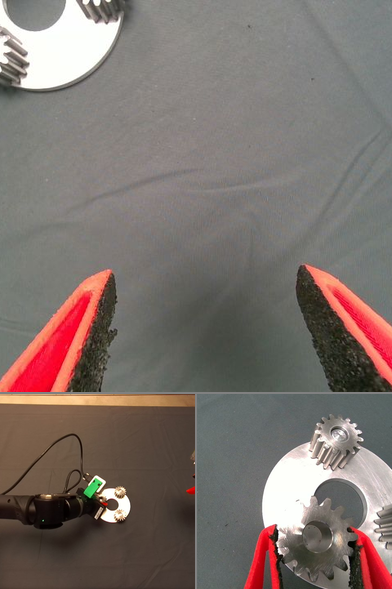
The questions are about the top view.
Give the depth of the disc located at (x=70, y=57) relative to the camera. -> 23.9 centimetres.
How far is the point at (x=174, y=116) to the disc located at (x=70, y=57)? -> 9.2 centimetres.
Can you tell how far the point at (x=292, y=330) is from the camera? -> 27.0 centimetres.
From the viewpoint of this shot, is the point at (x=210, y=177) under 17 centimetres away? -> Nope.
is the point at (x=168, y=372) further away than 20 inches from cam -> Nope.
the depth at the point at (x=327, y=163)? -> 26.1 centimetres.
